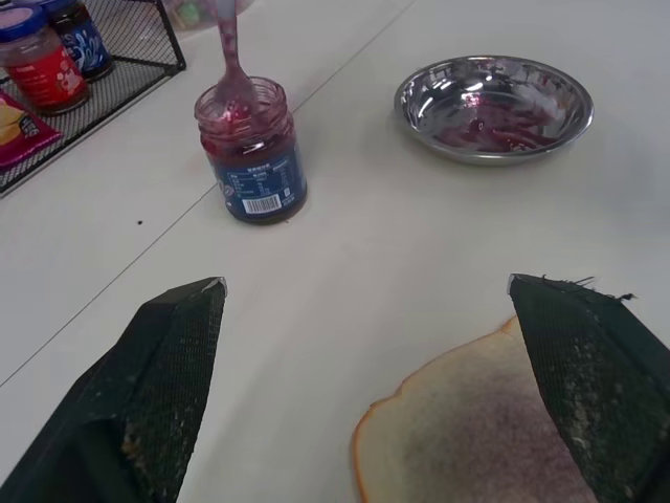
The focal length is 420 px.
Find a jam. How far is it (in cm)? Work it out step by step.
Pixel: (252, 151)
Endpoints: (210, 163), (297, 142)
Apparent span = sqrt((297 - 210)**2 + (163 - 142)**2) = 89 px
Real span ~ 5.3 cm
Depth = focal length * real span / apparent span = 420 * 5.3 / 89 = 25.0 cm
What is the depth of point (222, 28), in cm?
20.4
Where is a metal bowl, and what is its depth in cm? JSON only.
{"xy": [494, 110], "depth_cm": 32.6}
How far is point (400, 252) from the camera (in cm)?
25.1
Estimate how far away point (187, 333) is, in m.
0.08
